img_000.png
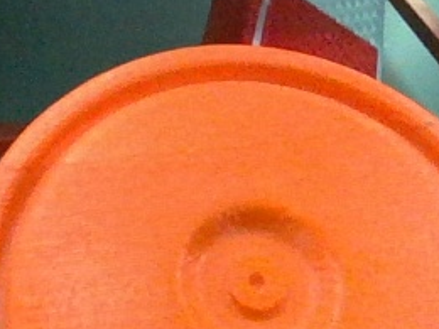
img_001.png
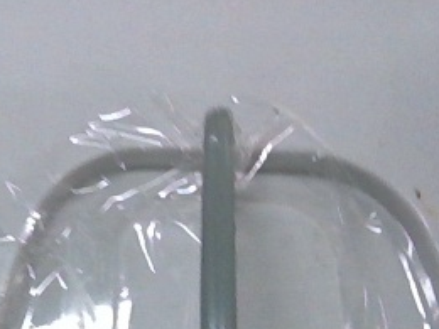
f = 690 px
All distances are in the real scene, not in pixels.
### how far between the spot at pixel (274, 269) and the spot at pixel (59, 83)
0.070 m.

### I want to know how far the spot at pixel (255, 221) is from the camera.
0.153 m.

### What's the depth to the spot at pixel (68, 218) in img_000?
0.063 m.

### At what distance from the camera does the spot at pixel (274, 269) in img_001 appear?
0.147 m.

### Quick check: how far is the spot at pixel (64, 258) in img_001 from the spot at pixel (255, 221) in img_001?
0.042 m.

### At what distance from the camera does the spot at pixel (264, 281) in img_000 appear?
0.065 m.

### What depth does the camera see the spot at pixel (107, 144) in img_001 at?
0.159 m.

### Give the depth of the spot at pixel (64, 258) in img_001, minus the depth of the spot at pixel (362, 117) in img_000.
0.076 m.

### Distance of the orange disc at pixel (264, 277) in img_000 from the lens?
0.065 m.

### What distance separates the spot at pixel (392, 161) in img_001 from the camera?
0.163 m.

